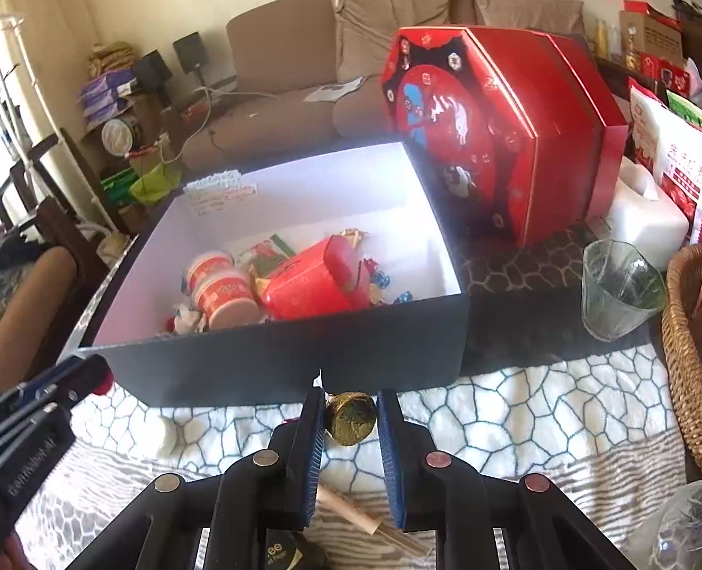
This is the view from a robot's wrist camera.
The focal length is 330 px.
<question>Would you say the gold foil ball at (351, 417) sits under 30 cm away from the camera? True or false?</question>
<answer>True.</answer>
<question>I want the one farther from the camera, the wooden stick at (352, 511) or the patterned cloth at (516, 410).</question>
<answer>patterned cloth</answer>
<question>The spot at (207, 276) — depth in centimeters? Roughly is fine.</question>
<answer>32</answer>
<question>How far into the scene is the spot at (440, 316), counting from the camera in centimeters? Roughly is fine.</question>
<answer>19</answer>
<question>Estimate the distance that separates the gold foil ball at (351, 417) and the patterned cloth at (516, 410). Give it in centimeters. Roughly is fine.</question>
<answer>19</answer>
